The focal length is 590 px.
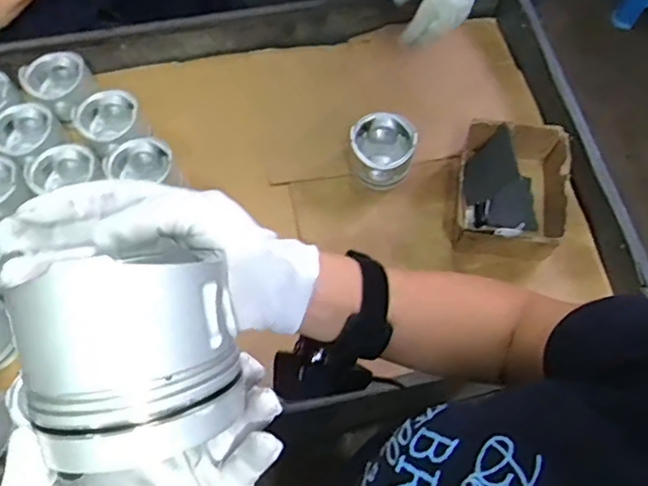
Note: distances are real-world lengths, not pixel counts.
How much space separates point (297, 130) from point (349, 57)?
0.566 feet

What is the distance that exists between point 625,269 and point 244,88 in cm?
73.6

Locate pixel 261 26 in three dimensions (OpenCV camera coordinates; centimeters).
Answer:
(-11.4, -39.5, 108.8)

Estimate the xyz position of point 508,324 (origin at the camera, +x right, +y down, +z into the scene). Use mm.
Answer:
(130, 57, 410)

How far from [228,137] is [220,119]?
0.125 feet

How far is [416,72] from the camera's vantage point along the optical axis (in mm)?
1089

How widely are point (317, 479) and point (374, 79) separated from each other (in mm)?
834

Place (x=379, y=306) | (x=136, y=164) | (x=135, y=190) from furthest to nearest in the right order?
(x=136, y=164) > (x=379, y=306) > (x=135, y=190)

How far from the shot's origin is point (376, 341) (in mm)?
395

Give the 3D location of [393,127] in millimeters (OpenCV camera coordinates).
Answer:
(113, -186, 948)

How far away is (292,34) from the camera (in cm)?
109.4

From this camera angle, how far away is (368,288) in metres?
0.399

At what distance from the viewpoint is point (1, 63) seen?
105.9 cm

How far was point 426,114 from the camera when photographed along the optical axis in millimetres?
1110

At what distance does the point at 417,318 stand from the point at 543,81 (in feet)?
2.419

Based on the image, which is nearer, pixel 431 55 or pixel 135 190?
pixel 135 190

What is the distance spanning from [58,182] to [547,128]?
2.578 ft

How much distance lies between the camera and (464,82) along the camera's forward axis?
1075 mm

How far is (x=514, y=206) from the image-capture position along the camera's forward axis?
91.3 cm

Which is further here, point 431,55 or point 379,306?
point 431,55

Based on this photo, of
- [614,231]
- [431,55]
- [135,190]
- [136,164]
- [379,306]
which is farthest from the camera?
[431,55]

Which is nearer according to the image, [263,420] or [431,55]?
[263,420]

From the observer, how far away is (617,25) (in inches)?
77.63
